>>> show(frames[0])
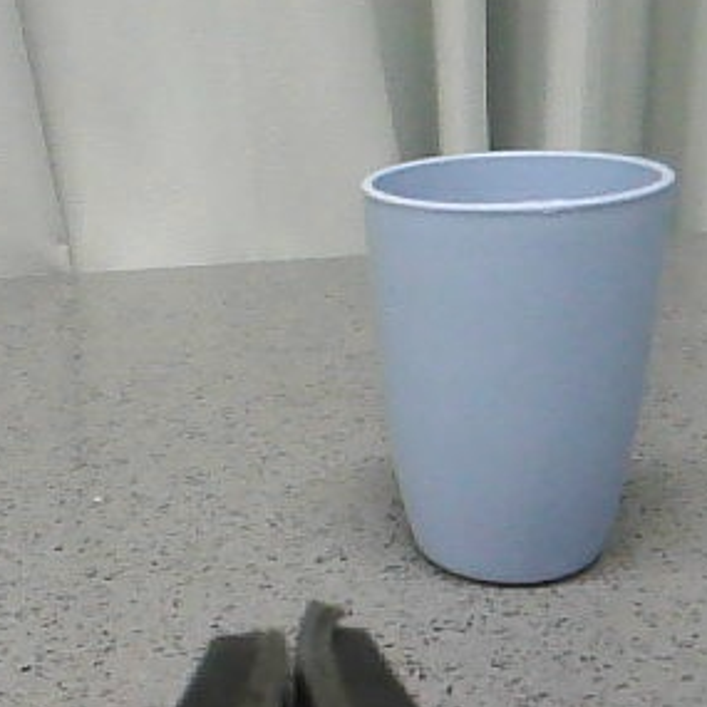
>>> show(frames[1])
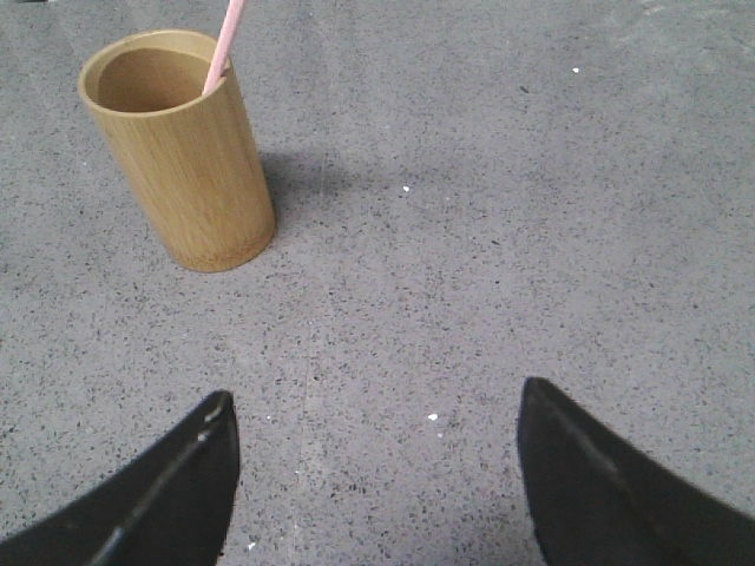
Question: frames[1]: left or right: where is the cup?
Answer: Left.

